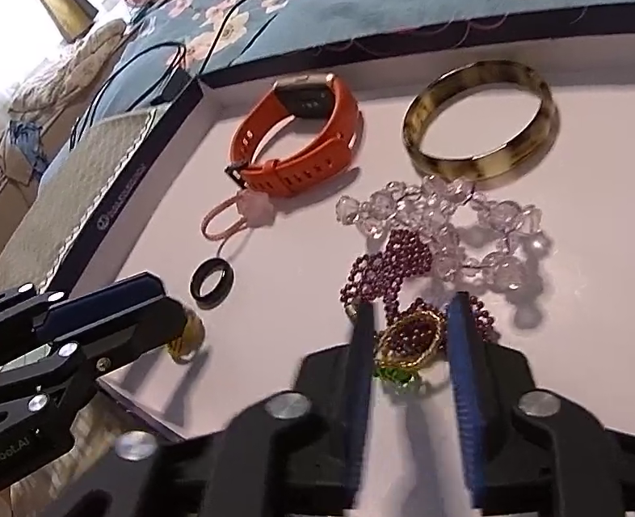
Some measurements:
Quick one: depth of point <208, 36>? 77.5 cm
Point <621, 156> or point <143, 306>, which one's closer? point <621, 156>
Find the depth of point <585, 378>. 11.5 cm
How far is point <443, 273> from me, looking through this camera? 14.5 cm
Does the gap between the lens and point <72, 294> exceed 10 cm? yep
